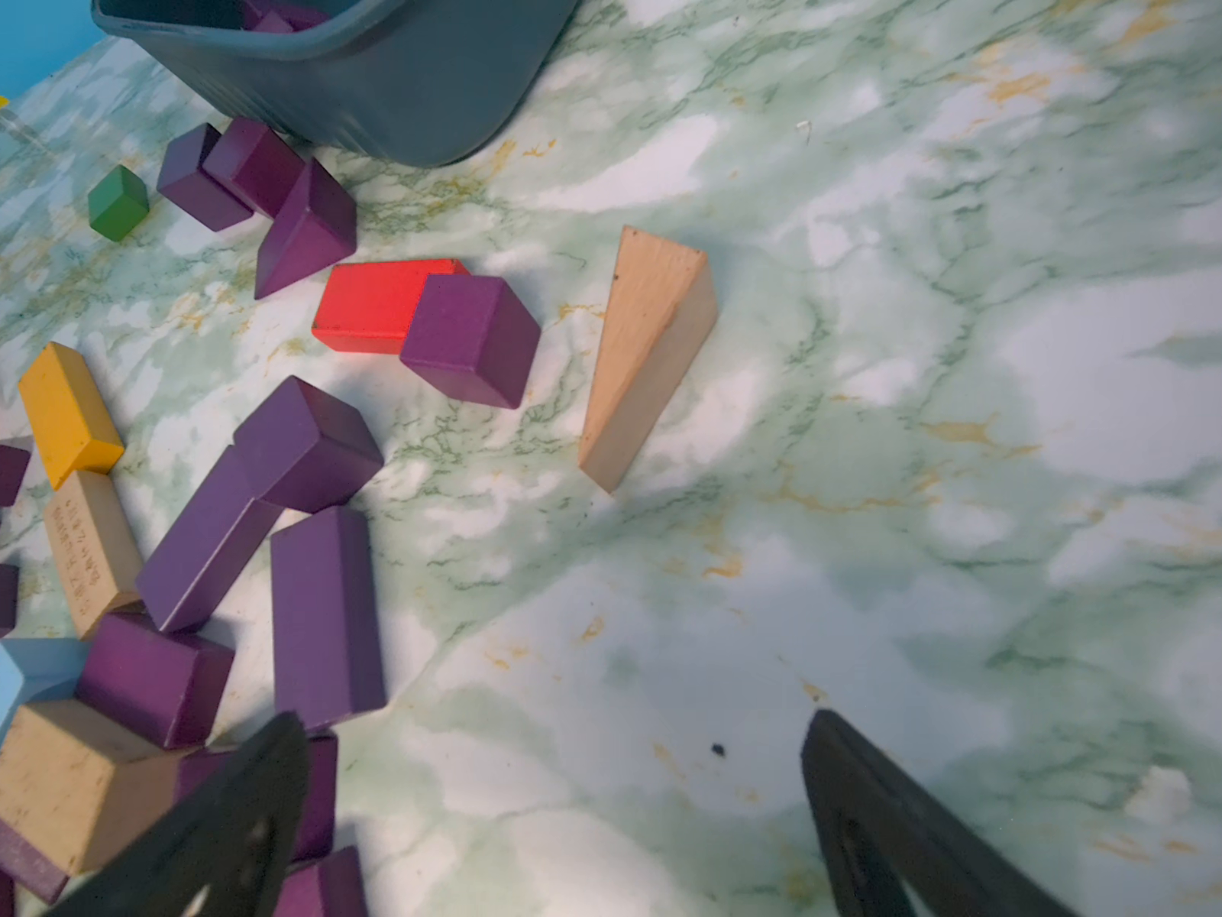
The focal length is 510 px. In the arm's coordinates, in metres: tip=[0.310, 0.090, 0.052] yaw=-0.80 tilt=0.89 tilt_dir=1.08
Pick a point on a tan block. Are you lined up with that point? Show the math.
Tan block: at (92, 548)
Where the gripper would land, going straight down: (601, 719)
Gap right in the image ≈ -0.207 m
Gap up in the image ≈ 0.050 m
Image right, in the arm's axes = (cos(yaw), sin(yaw)) = (cos(-0.80), sin(-0.80)) = (0.697, -0.717)
Image up, in the arm's axes = (-sin(yaw), cos(yaw)) = (0.717, 0.697)
Move = gap right × image right + gap up × image up = -0.207 × (0.697, -0.717) + 0.050 × (0.717, 0.697) = (-0.108, 0.183) m
Goal = tip + move = (0.310, 0.090) + (-0.108, 0.183) = (0.202, 0.273) m
Distance to move = √((-0.108)² + 0.183²) = 0.212 m
Lined up (within 0.02 m)? 0.212 ≥ 0.02, so no
